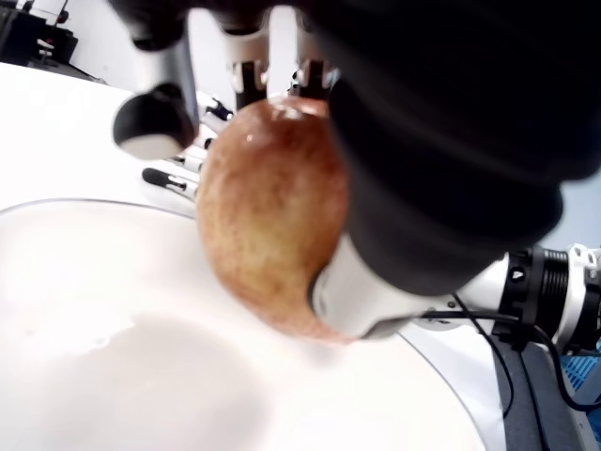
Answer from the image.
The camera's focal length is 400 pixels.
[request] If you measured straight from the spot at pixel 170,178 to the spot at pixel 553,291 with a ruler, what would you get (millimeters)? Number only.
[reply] 264
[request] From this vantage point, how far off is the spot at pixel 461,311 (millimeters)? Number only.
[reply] 179
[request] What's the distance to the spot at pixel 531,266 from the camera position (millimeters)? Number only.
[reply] 166
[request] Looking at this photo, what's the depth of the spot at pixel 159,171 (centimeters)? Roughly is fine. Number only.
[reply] 28
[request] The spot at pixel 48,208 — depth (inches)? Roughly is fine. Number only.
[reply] 4
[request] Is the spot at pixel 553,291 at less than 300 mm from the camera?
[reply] yes
